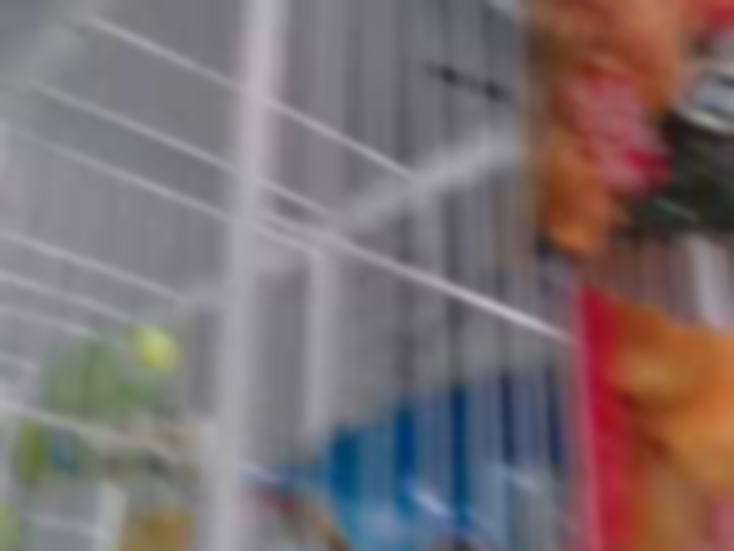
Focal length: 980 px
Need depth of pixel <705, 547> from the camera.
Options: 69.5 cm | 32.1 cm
32.1 cm
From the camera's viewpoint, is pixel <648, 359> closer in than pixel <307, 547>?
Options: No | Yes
Yes
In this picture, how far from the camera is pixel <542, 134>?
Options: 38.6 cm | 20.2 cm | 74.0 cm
38.6 cm
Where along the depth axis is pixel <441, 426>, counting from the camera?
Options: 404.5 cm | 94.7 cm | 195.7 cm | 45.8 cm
45.8 cm
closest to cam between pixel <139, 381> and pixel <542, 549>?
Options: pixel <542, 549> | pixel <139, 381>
pixel <542, 549>
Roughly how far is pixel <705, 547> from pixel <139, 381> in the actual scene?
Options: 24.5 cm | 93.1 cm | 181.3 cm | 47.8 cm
47.8 cm
